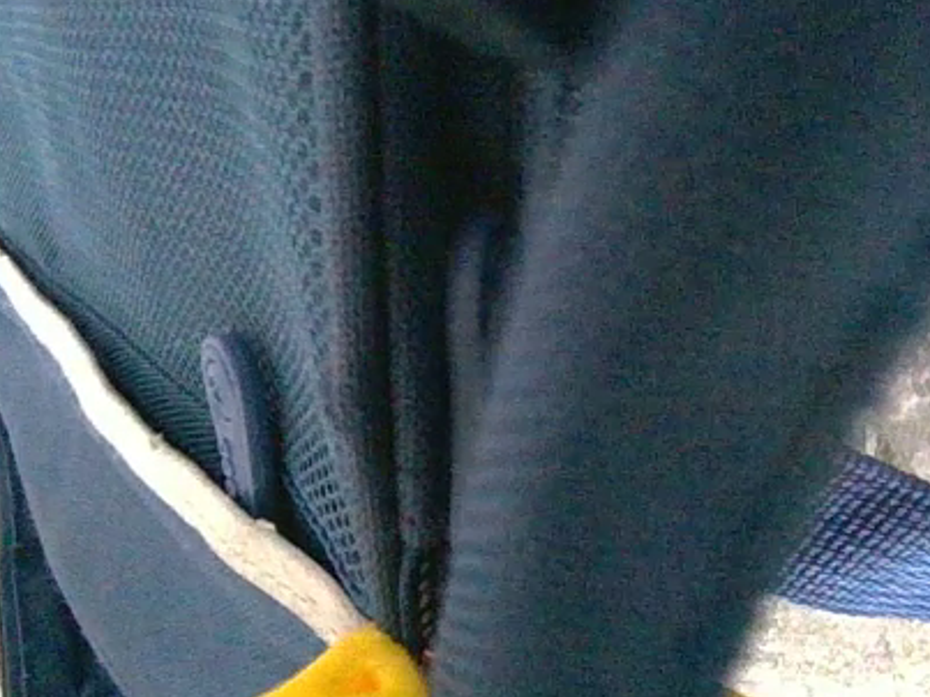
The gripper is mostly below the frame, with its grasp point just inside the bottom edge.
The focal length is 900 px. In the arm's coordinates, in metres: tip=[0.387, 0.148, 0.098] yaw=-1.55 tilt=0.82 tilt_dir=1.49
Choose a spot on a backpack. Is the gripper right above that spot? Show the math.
Backpack: at (460, 181)
Where the gripper would land: (846, 437)
Error right in the picture ≈ -0.007 m
Error up in the picture ≈ 0.051 m
Picture right, in the arm's axes = (cos(yaw), sin(yaw)) = (cos(-1.55), sin(-1.55)) = (0.021, -1.000)
Picture up, in the arm's axes = (-sin(yaw), cos(yaw)) = (1.000, 0.021)
Move = error right × picture right + error up × picture up = -0.007 × (0.021, -1.000) + 0.051 × (1.000, 0.021) = (0.051, 0.008) m
Goal = tip + move = (0.387, 0.148) + (0.051, 0.008) = (0.438, 0.156) m
Distance to move = √(0.051² + 0.008²) = 0.052 m
Lined up (within 0.02 m)? 0.052 ≥ 0.02, so no
